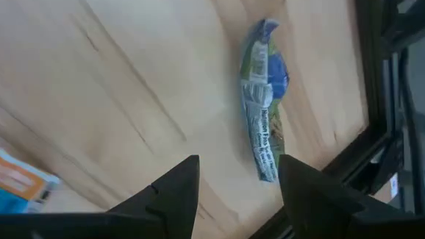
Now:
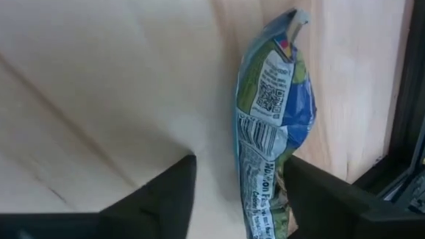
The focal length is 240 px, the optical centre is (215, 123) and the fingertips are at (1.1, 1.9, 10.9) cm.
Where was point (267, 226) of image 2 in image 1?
[270, 161]
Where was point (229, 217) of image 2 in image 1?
[246, 169]
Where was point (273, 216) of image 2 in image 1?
[273, 153]
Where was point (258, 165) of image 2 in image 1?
[258, 114]
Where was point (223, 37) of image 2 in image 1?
[224, 30]
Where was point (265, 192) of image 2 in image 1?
[264, 132]
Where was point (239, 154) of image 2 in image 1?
[246, 111]
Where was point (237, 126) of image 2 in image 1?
[242, 92]
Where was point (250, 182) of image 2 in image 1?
[255, 128]
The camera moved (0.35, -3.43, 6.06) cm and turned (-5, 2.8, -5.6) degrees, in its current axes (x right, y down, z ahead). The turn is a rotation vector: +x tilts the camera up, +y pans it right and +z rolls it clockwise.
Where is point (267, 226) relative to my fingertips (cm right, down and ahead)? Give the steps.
In image 1: (270, 161)
Lens distortion: small
With the camera's turn undone = (270, 161) rotated by (5, -2.8, 5.6) degrees = (254, 144)
Shift in y = 144 - 226 = -82 px
Pixels from centre = 144 - 123 = 21 px
Depth = (focal length · move down - pixels from centre · move ahead) / shift = (240 · (-3.43) - 21 · 6.06) / (-82) = (-823.2 - 127.26) / (-82) = -950.46 / (-82) = 11.6 cm
Right of the camera = (x - centre x) · depth / focal length = (267 - 215) · 11.6 / 240 = 2.5 cm
Down from the camera = (y - centre y) · depth / focal length = (226 - 123) · 11.6 / 240 = 5.0 cm
From the fingertips = (right, down, depth) - fingertips = (2.5, 5.0, 11.6) - (1.1, 1.9, 10.9) = (1.4, 3.1, 0.7) cm
Between the fingers? no
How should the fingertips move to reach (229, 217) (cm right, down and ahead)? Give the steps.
In image 1: (246, 169)
Lens distortion: small
With the camera's turn undone = (246, 169) rotated by (5, -2.8, 5.6) degrees = (230, 150)
Shift in y = 150 - 217 = -67 px
Pixels from centre = 150 - 123 = 27 px
Depth = (focal length · move down - pixels from centre · move ahead) / shift = (240 · (-3.43) - 27 · 6.06) / (-67) = (-823.2 - 163.62) / (-67) = -986.82 / (-67) = 14.7 cm
Right of the camera = (x - centre x) · depth / focal length = (229 - 215) · 14.7 / 240 = 0.9 cm
Down from the camera = (y - centre y) · depth / focal length = (217 - 123) · 14.7 / 240 = 5.8 cm
From the fingertips = (right, down, depth) - fingertips = (0.9, 5.8, 14.7) - (1.1, 1.9, 10.9) = (-0.2, 3.9, 3.8) cm
Between the fingers? no
